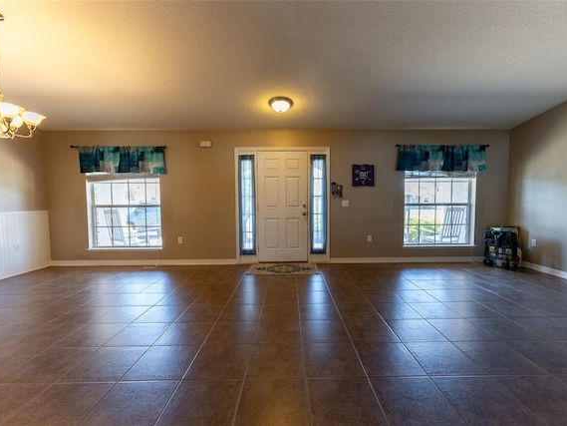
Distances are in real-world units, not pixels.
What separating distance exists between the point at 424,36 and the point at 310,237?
3.20 meters

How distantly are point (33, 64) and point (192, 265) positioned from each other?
3211mm

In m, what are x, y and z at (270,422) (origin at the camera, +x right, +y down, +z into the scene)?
(-0.06, 1.05, 1.29)

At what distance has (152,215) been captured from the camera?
467 cm

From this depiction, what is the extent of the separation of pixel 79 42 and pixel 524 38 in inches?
163

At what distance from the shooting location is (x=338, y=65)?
2753 millimetres

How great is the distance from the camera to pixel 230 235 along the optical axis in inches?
182

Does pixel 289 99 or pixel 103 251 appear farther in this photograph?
pixel 103 251

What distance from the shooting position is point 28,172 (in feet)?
14.1

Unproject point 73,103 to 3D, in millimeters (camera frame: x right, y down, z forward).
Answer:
(-2848, -1487, 3585)

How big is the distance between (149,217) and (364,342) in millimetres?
4147

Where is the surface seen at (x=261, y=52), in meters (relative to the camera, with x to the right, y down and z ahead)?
(-0.22, -1.60, 2.58)

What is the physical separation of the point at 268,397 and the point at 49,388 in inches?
51.6

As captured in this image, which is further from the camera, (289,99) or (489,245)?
(489,245)

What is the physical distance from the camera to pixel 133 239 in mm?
4741

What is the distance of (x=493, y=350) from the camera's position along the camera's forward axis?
1.84 meters

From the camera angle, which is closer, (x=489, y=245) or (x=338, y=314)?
(x=338, y=314)

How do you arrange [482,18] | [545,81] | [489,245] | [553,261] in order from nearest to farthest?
1. [482,18]
2. [545,81]
3. [553,261]
4. [489,245]

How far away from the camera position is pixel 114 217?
473 cm

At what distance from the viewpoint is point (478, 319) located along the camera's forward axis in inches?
91.5

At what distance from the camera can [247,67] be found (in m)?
2.83

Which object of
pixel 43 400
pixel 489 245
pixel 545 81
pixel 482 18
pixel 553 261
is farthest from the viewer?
pixel 489 245

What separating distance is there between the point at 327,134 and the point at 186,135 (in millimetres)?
2464
